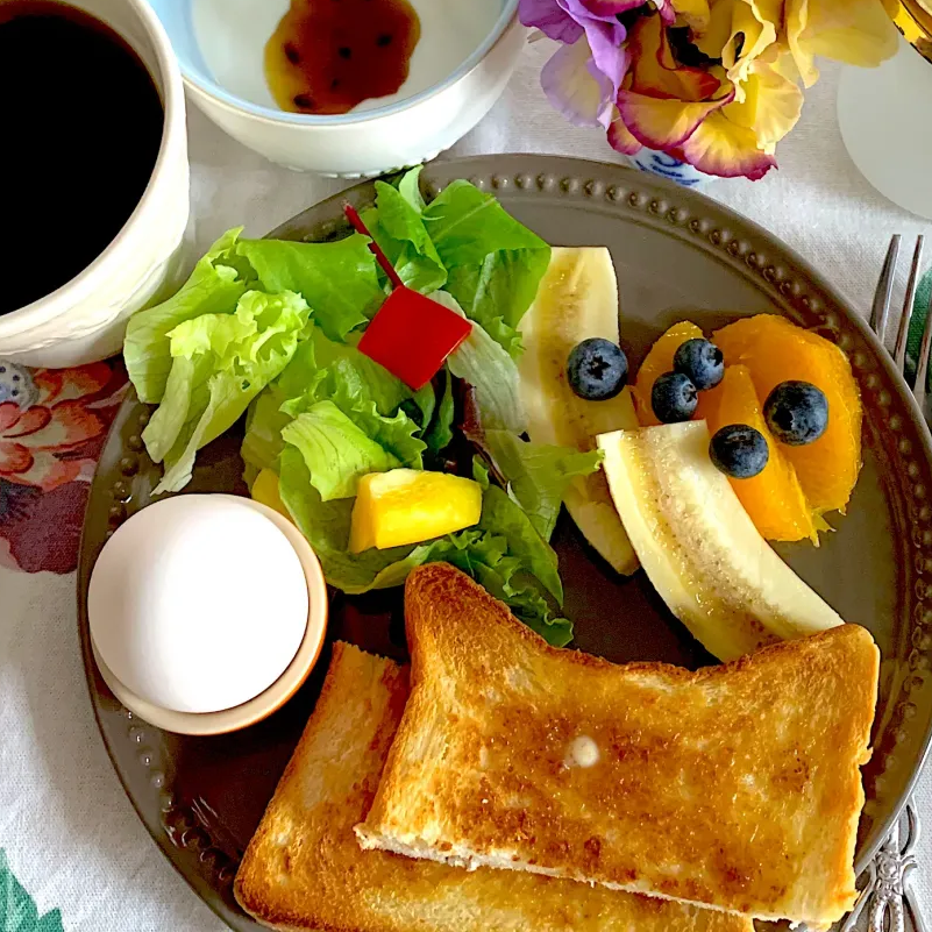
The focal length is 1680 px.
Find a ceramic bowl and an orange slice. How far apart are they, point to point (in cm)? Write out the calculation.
Ceramic bowl: pixel (270, 692), depth ≈ 39.7 cm
Orange slice: pixel (819, 369), depth ≈ 41.8 cm
Difference in the image plane ≈ 15.5 cm
Depth difference = 41.8 - 39.7 = 2.1 cm
Straight-line distance = √(difference in the image plane² + depth difference²) = √(15.5² + 2.1²) = 15.6 cm
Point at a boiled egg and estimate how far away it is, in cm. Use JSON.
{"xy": [198, 603], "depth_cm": 38.3}
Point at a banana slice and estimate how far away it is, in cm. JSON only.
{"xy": [553, 395], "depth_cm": 43.7}
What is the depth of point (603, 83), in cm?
39.9
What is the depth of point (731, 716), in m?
0.406
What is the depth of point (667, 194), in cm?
44.3
